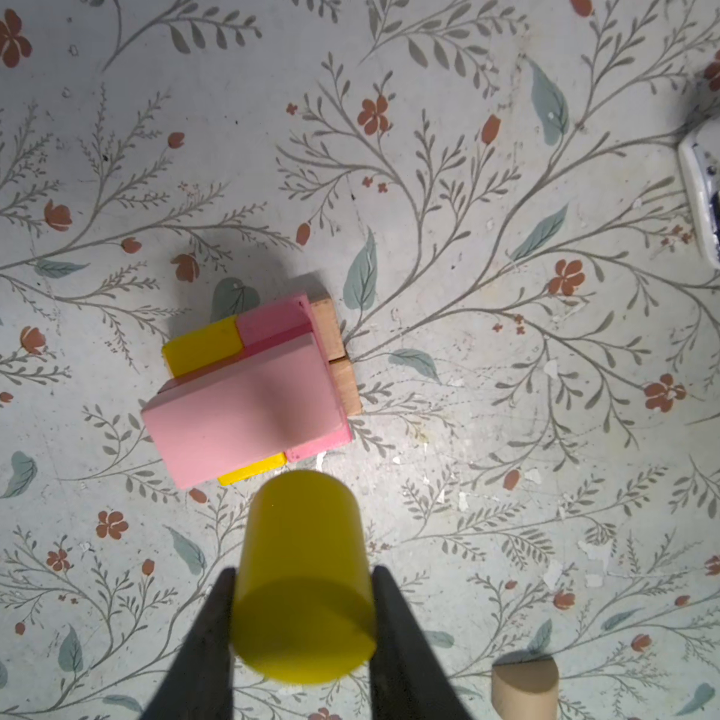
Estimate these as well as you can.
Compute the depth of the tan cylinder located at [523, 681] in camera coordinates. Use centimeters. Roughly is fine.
22
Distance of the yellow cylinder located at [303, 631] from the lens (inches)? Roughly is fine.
3
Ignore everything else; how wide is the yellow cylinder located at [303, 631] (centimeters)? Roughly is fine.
3
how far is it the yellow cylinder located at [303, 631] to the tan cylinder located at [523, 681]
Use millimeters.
225
